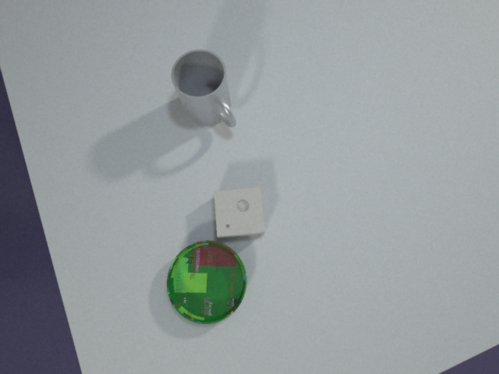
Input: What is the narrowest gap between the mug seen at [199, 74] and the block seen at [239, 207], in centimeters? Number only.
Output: 9.4
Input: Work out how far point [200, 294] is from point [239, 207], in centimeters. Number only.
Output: 13.6
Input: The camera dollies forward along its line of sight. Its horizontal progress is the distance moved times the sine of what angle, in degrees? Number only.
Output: 13
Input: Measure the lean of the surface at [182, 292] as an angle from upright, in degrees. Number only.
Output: 90
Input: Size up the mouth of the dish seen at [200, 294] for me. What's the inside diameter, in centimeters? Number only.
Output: 10.7
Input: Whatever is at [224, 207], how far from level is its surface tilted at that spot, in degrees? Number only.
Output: 0
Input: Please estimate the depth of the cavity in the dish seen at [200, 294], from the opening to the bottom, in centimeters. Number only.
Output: 1.6
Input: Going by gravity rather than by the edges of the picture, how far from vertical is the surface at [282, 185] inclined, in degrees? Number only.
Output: 90
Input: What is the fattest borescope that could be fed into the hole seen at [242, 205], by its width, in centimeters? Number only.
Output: 1.8
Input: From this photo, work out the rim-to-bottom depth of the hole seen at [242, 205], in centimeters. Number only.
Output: 0.3
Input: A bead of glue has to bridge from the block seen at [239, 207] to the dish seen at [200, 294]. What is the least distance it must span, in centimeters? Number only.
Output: 0.6
